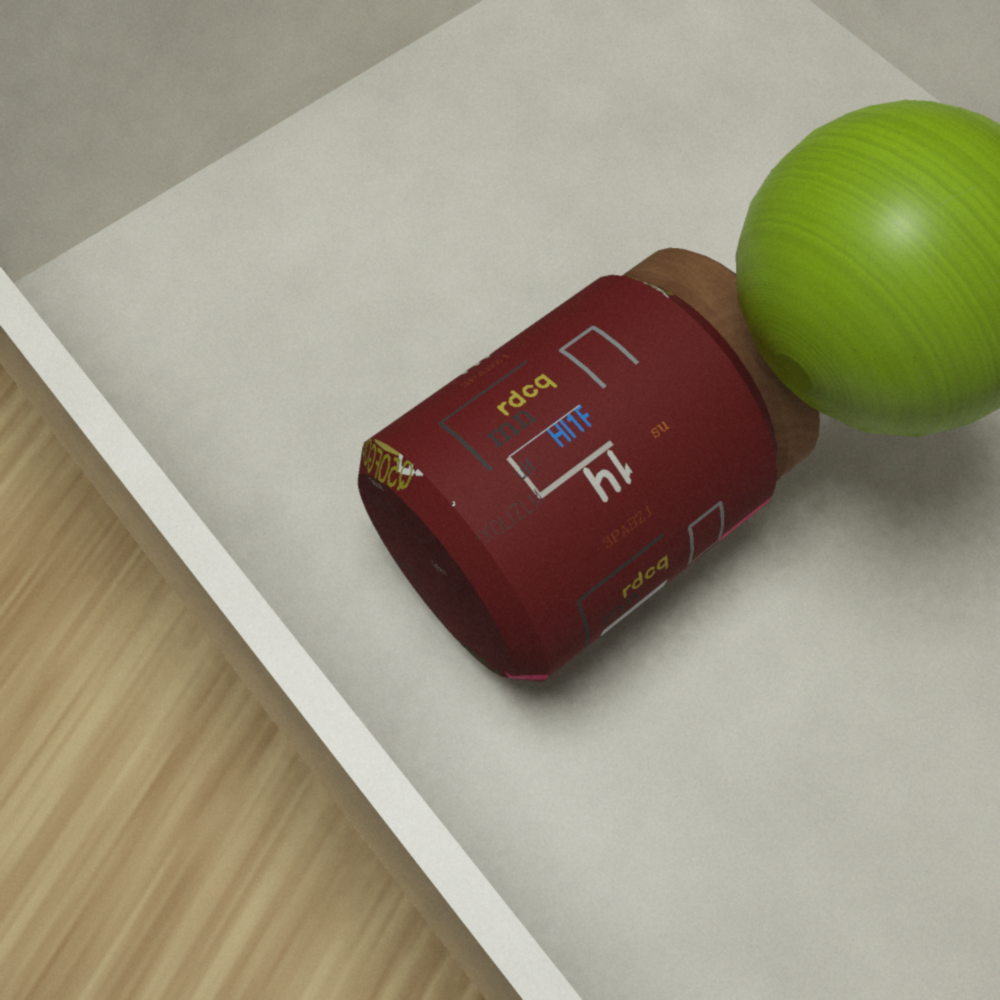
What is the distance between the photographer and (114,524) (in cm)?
36.8

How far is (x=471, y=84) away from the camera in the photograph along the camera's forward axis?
1.428ft

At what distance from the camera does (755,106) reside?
43.0cm

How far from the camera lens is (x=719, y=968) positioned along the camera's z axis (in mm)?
311

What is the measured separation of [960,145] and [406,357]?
182mm

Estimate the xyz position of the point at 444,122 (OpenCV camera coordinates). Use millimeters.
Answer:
(-18, -125, 428)

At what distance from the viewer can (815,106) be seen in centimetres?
42.9

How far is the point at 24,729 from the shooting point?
0.342 m

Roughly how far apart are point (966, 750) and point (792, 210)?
155 mm

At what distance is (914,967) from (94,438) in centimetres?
22.6

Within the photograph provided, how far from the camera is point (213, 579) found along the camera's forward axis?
0.230m

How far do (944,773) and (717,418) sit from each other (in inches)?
4.46

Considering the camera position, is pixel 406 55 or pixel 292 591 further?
pixel 406 55

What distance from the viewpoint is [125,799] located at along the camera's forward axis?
1.095 feet

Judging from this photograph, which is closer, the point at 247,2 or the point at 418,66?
the point at 247,2

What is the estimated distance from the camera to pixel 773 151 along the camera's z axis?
1.381 ft

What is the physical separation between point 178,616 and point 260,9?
0.183 meters

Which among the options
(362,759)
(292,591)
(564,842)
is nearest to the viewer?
(362,759)

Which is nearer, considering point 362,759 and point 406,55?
point 362,759

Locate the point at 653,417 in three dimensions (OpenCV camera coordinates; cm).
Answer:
(3.5, -1.9, 29.6)

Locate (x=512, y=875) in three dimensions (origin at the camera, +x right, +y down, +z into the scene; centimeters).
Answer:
(0.3, 9.3, 32.1)

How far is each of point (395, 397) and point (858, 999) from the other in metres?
0.203

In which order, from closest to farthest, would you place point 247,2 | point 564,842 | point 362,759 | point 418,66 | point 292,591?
point 362,759 → point 564,842 → point 292,591 → point 247,2 → point 418,66
